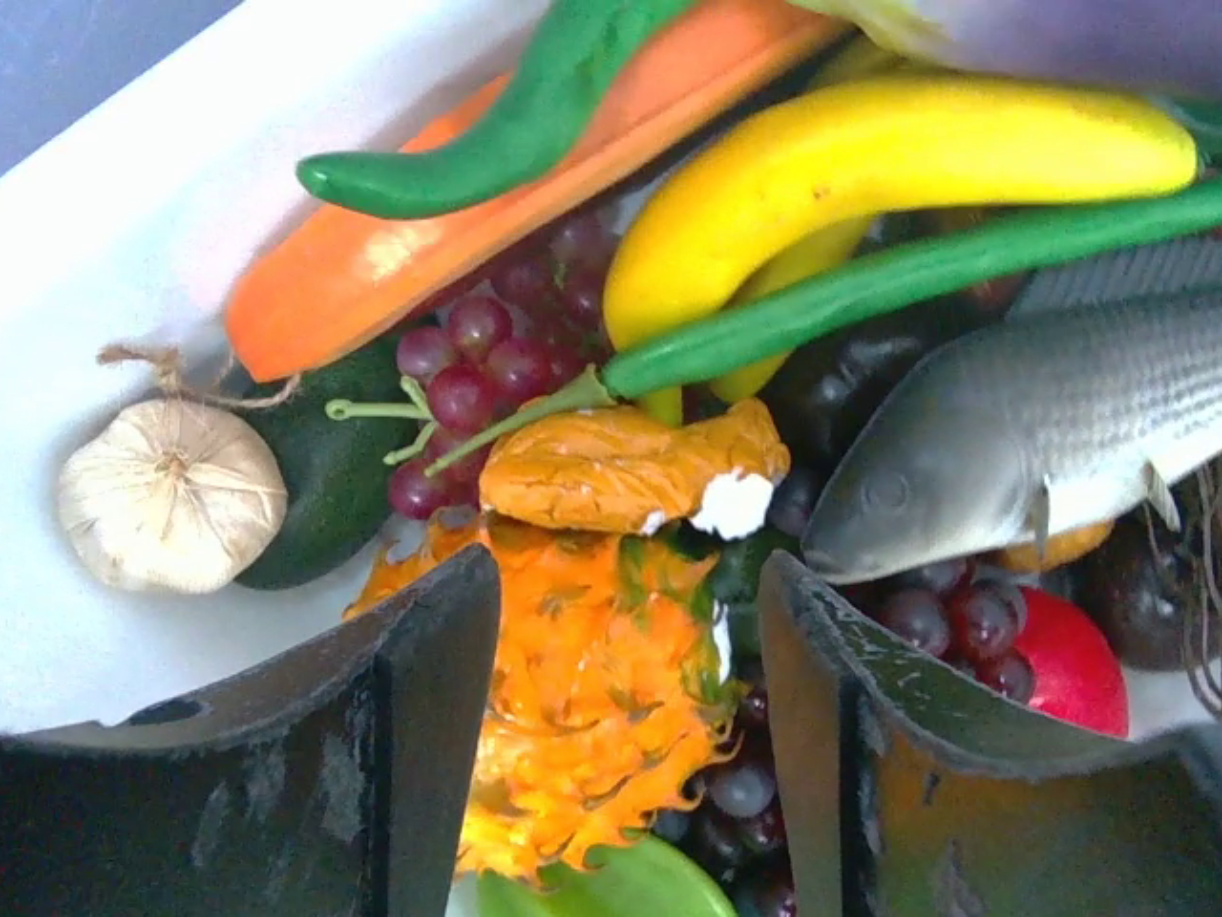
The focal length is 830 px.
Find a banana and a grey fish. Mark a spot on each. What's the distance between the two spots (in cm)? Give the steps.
Banana: pixel (896, 142), depth ~ 19.2 cm
Grey fish: pixel (1041, 428), depth ~ 20.9 cm
Difference across the image ~ 7.8 cm
Depth difference = 20.9 - 19.2 = 1.7 cm
Total distance = sqrt(difference across the image**2 + depth difference**2) = sqrt(7.8**2 + 1.7**2) = 8.0 cm
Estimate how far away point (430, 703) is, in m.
0.11
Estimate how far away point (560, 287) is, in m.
0.26
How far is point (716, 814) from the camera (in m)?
0.25
